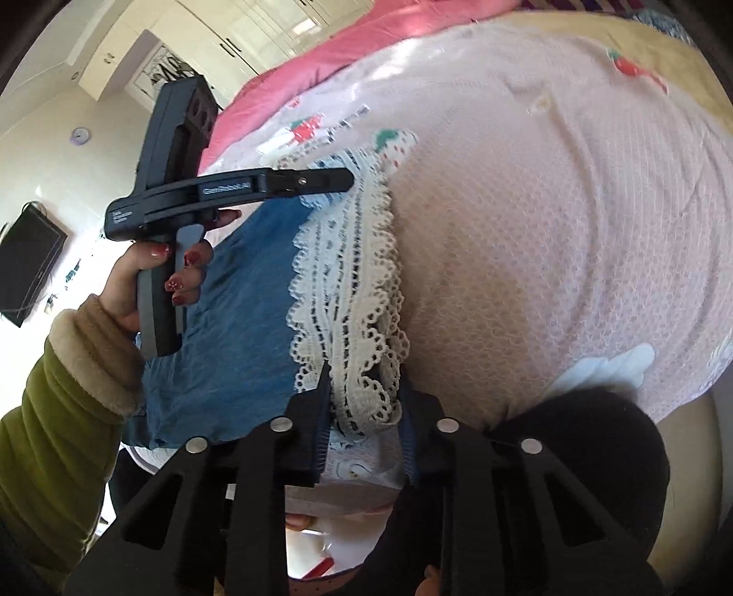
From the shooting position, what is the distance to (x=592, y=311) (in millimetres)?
96

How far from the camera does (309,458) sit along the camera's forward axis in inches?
2.66

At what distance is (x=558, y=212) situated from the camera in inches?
4.39

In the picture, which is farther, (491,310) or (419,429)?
(491,310)

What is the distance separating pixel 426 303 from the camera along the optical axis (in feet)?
0.437

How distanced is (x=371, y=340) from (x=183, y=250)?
0.480ft

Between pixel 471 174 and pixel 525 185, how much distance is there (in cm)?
3.5

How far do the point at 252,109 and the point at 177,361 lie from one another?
710mm

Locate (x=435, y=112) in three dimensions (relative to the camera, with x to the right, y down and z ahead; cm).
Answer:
(6.5, -17.3, 20.9)

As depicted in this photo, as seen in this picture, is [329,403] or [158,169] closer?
[329,403]

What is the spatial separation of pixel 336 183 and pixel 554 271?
14.0 centimetres

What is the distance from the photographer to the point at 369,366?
0.346 ft

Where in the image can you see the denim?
[238, 339]

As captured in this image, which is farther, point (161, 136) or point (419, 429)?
point (161, 136)

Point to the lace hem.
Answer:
(352,284)

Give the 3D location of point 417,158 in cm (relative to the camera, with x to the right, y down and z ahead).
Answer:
(3.9, -10.6, 18.6)

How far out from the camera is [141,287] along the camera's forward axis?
15.1cm

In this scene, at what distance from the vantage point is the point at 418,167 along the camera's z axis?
0.594 feet

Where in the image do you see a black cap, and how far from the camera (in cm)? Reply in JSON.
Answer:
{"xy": [572, 458], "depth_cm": 7.5}

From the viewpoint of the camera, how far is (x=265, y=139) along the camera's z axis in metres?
0.512
